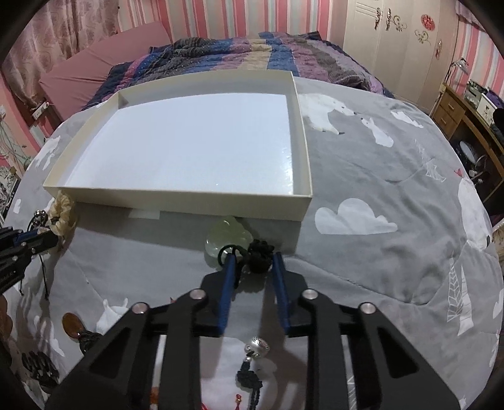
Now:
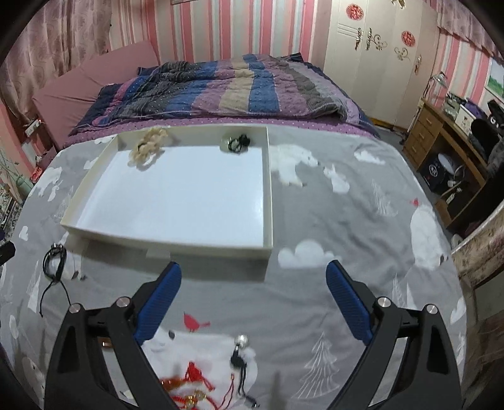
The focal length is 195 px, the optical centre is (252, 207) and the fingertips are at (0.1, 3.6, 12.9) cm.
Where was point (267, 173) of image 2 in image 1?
[296, 115]
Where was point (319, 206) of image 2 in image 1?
[362, 157]
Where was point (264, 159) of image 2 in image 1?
[289, 103]
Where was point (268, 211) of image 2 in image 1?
[299, 154]
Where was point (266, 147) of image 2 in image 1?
[293, 91]
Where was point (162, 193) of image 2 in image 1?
[163, 142]
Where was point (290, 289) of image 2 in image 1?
[333, 265]
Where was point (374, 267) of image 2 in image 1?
[432, 242]
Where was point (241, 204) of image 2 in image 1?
[263, 148]
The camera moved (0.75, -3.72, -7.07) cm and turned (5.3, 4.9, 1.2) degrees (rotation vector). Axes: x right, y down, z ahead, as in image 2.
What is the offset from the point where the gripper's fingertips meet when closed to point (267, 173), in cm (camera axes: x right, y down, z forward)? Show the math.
Same point in image 1: (296, 115)
Lens distortion: too large to triangulate
Depth by eye ≈ 28.4 cm
Right of the camera = (x - centre x) · depth / focal length = (267 - 252) · 28.4 / 195 = 2.2 cm
Down from the camera = (y - centre y) · depth / focal length = (173 - 207) · 28.4 / 195 = -5.0 cm
From the fingertips = (right, down, depth) - fingertips = (2.2, -5.0, 28.4) - (0.1, 3.6, 12.9) = (2.1, -8.6, 15.5) cm
Between the fingers? no
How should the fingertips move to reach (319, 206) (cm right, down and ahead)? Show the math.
Same point in image 1: (362, 157)
Lens distortion: too large to triangulate
Depth by eye ≈ 26.7 cm
Right of the camera ≈ 9.6 cm
Down from the camera ≈ -0.2 cm
From the fingertips = (right, down, depth) - fingertips = (9.6, -0.2, 26.7) - (0.1, 3.6, 12.9) = (9.5, -3.8, 13.8) cm
Between the fingers? no
